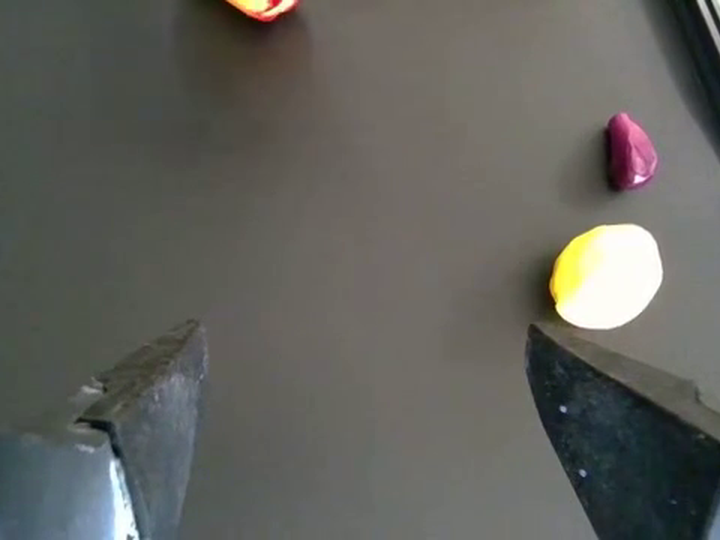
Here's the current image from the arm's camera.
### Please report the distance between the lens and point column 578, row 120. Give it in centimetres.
34.5 cm

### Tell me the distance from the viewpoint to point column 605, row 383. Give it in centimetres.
7.7 cm

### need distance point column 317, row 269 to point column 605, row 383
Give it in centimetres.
20.3 cm

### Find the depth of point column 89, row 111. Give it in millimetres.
276 mm

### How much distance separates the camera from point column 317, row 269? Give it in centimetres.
27.0 cm

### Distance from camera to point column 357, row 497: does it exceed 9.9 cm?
yes

